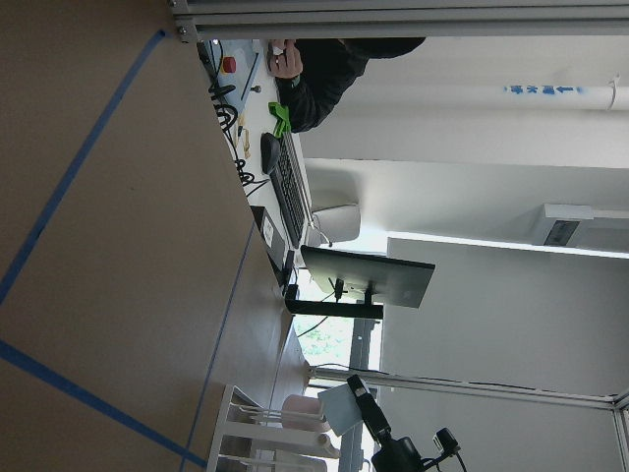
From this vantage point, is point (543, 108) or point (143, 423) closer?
point (143, 423)

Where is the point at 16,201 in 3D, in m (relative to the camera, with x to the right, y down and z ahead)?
(-0.208, -0.026, 0.318)

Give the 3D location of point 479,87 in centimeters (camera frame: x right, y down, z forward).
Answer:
(85.4, -79.0, 237.9)

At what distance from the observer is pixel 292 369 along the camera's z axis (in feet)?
4.03

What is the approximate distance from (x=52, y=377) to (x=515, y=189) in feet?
8.10

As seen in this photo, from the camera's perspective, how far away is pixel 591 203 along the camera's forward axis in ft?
8.01

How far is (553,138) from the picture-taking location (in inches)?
91.75

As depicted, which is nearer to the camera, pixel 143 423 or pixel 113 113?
pixel 113 113

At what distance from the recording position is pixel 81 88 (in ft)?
1.23

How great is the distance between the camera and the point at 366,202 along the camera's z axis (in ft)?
8.93

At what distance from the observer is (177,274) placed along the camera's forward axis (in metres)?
0.56

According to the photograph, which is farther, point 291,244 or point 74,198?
point 291,244

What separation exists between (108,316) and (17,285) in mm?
114

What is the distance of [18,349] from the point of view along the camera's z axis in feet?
1.07

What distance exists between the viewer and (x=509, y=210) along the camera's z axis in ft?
8.53

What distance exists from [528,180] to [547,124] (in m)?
0.31

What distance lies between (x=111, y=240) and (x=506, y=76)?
8.700 feet

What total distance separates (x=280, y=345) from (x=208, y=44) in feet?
2.21

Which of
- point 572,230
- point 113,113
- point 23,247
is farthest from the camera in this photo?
point 572,230

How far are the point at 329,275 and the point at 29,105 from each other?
0.96 m

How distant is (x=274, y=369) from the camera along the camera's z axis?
105.4 centimetres

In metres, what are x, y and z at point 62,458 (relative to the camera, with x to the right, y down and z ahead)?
(-0.210, 0.183, 0.377)

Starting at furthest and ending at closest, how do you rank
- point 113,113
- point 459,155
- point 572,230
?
1. point 572,230
2. point 459,155
3. point 113,113
